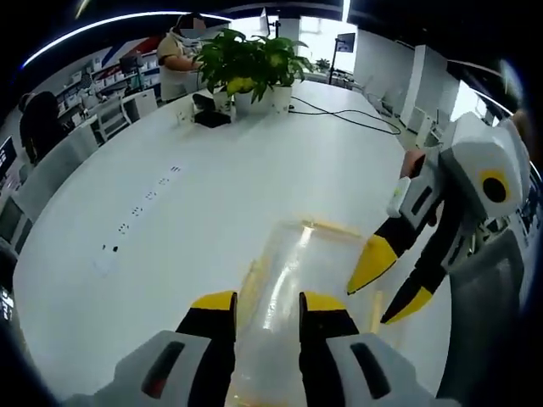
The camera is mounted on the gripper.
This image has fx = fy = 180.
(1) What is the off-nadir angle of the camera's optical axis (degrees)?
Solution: 43°.
